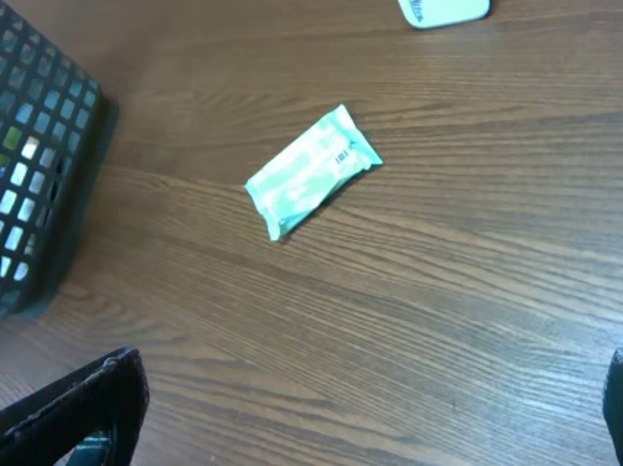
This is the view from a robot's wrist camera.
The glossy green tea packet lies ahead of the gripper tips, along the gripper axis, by 0.368 m.
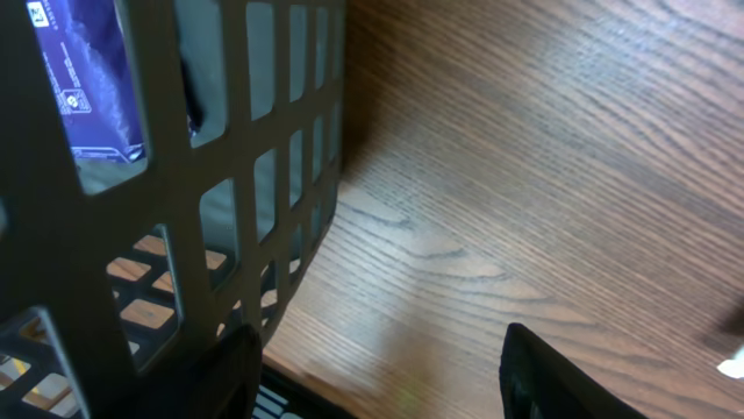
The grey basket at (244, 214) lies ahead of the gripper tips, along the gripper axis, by 0.034 m.
